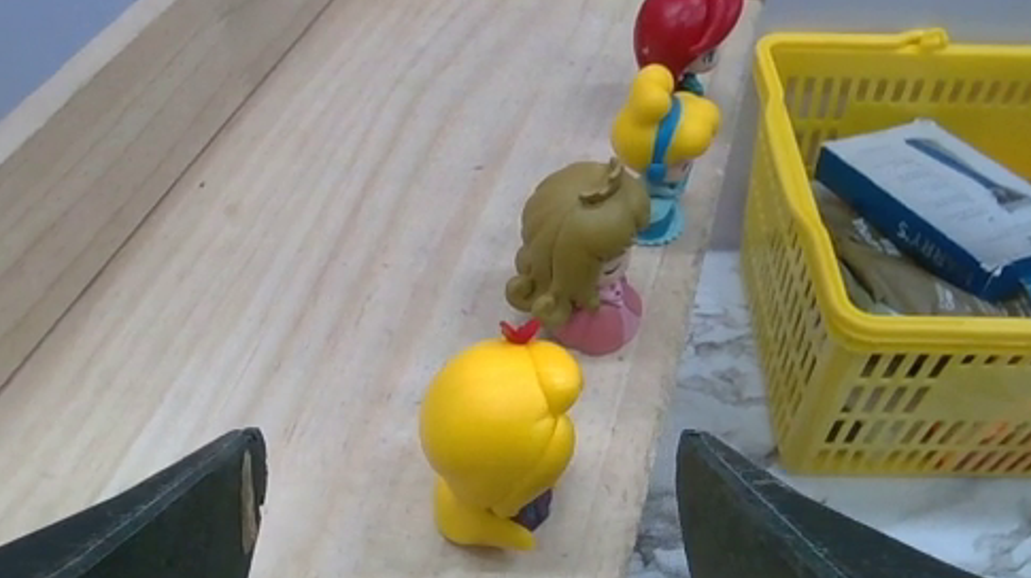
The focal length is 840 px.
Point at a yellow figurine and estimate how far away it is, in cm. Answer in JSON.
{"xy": [494, 406], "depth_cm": 17.7}
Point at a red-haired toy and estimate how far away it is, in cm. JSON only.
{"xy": [689, 15], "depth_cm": 28.4}
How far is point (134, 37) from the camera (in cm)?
25.9
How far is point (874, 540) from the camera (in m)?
0.092
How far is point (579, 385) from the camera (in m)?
0.183
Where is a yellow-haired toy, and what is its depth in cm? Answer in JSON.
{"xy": [664, 126], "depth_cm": 24.8}
